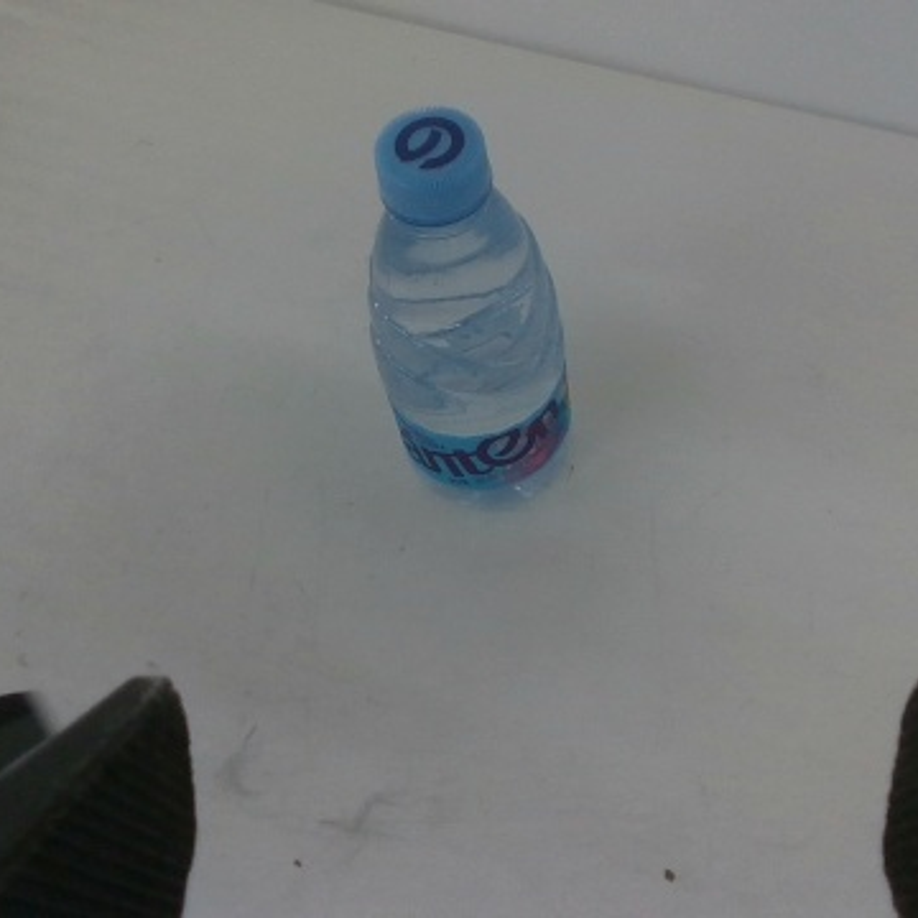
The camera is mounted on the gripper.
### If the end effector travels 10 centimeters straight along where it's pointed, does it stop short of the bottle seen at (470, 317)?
yes

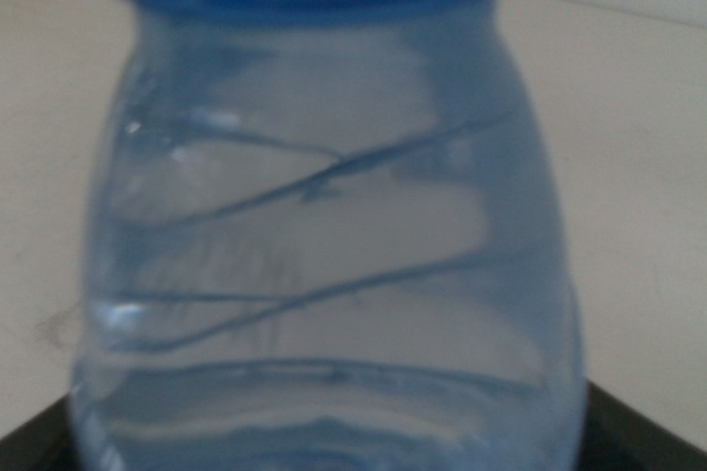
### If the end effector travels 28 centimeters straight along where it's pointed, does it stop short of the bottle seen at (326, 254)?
no

